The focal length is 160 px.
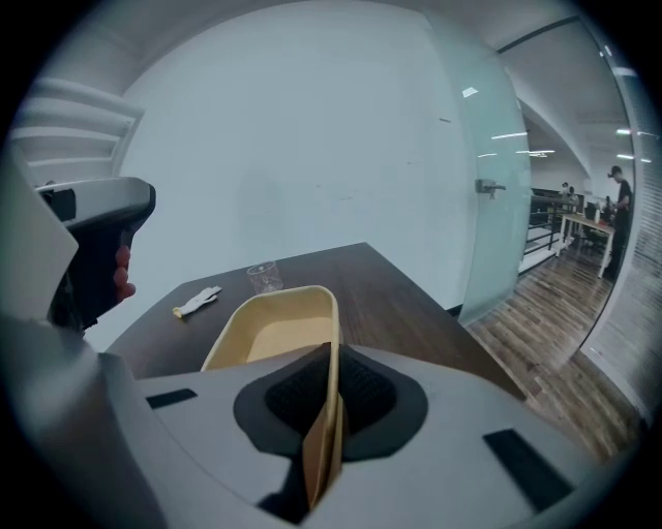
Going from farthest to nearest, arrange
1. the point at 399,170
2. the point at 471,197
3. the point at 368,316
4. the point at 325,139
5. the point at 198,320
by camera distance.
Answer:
the point at 471,197 → the point at 399,170 → the point at 325,139 → the point at 198,320 → the point at 368,316

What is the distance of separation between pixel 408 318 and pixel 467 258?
1148mm

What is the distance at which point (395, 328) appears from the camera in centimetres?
30.0

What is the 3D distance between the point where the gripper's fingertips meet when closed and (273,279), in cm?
40.6

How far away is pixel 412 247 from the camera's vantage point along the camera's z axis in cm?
92.7

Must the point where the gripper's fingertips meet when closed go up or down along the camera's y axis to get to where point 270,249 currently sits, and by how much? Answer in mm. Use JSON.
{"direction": "up", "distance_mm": 155}

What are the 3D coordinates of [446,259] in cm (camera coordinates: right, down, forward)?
(82.0, -6.0, 99.6)

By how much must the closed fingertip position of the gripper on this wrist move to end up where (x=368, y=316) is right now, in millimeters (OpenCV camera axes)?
(89, 57, 238)

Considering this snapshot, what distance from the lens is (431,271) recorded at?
3.329 feet

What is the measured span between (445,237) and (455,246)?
13.8cm

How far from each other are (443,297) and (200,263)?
5.791ft

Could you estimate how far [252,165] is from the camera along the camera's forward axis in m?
0.66

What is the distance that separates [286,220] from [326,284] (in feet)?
1.53

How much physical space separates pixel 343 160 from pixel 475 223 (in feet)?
3.46

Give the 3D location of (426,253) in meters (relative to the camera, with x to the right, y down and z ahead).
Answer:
(0.624, -0.096, 0.956)

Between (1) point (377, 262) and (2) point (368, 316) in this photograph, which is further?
(1) point (377, 262)

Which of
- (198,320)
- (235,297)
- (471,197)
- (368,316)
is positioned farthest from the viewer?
(471,197)

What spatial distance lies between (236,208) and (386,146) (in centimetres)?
86.1

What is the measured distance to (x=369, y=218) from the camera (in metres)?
0.83

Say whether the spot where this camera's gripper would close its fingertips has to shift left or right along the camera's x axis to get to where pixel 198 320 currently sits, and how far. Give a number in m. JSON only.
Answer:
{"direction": "left", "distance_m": 0.425}

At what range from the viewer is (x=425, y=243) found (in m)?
0.93

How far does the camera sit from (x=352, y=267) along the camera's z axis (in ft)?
1.93

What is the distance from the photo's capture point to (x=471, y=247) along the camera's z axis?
98.7cm

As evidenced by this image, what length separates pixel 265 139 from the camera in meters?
0.62

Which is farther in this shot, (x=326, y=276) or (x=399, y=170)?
(x=399, y=170)

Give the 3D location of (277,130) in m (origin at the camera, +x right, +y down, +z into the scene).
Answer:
(-0.272, -0.684, 0.613)

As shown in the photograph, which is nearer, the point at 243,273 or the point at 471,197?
the point at 243,273
